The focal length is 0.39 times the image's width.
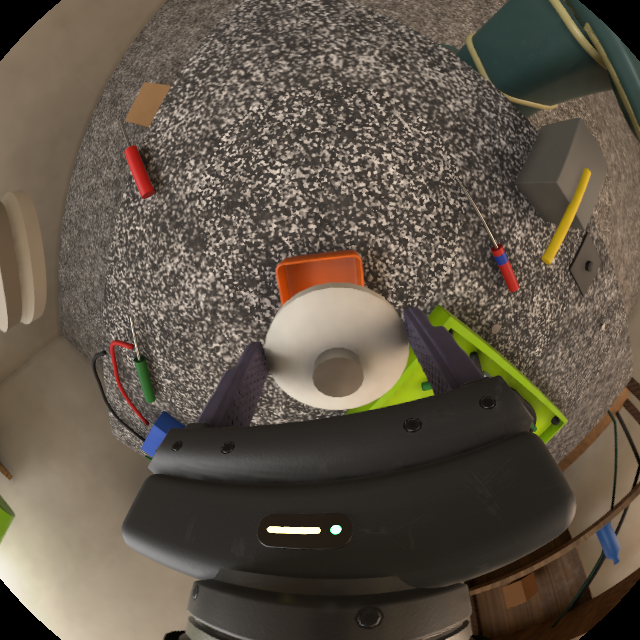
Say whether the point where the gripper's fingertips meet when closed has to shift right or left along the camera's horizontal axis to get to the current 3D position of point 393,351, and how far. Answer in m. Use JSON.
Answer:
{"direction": "right", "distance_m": 0.034}

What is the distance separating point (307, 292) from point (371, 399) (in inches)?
3.21

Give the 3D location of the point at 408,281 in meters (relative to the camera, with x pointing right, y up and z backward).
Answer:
(0.134, 0.058, -0.355)

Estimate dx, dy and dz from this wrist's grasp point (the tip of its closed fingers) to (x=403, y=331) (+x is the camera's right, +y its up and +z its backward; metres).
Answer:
(0.040, 0.005, 0.013)

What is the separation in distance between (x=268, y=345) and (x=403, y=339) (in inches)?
3.15

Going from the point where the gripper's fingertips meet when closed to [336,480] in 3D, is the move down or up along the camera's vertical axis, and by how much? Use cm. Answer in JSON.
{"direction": "down", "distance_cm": 2.4}

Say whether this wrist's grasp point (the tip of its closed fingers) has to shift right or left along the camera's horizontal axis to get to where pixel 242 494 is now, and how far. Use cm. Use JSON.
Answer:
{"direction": "left", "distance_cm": 2.6}

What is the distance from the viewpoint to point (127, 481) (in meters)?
0.99

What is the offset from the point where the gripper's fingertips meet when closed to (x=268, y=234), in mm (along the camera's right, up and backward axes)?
(-82, 134, -184)

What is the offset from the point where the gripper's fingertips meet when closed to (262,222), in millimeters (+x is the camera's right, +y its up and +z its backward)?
(-90, 151, -176)

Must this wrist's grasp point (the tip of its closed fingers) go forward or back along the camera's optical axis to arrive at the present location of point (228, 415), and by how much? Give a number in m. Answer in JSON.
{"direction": "back", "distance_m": 0.055}

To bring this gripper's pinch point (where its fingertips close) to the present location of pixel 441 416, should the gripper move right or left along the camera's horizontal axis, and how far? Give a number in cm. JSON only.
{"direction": "right", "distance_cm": 2.2}

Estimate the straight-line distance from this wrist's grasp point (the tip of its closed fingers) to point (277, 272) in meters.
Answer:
0.18

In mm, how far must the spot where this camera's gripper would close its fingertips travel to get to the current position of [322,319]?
25

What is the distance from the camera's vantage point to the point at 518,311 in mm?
363

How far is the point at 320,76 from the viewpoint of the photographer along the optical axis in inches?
9.06

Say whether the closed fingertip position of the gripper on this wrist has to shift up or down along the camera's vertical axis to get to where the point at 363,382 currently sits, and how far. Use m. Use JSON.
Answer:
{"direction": "down", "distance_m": 0.026}

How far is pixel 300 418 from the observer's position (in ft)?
1.59

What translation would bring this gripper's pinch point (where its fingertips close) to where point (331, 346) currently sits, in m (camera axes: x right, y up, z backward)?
(-0.002, -0.003, 0.017)

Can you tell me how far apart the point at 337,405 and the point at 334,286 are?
0.259ft
